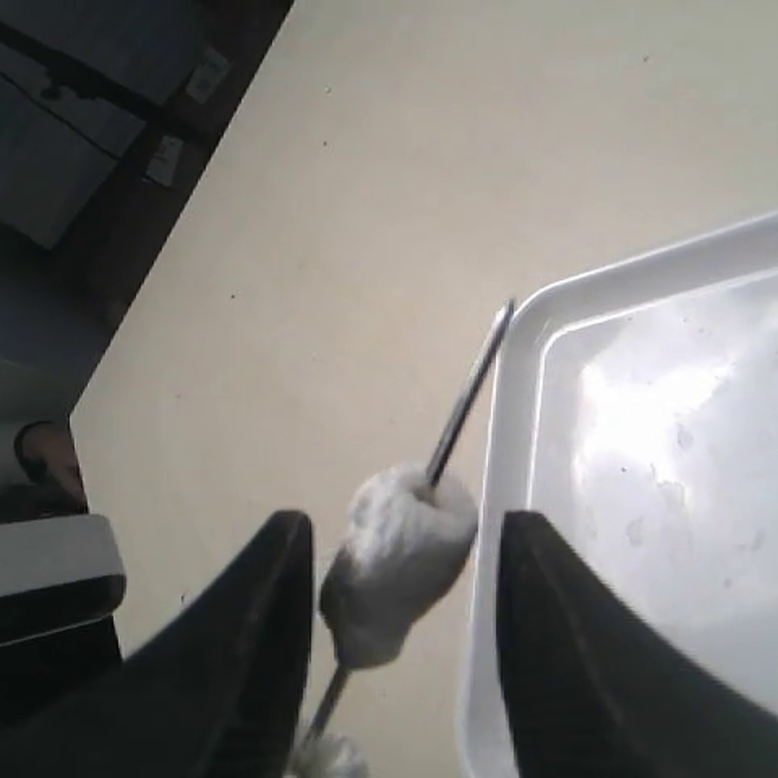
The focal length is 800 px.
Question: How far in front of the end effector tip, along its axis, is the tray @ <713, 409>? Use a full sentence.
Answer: The gripper's remaining advance to be level with the tray @ <713, 409> is 13.6 cm.

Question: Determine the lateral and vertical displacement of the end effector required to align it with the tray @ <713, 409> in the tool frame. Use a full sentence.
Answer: The in-plane displacement from the gripper axis to the tray @ <713, 409> amounts to 10.0 cm to the right and 3.5 cm down.

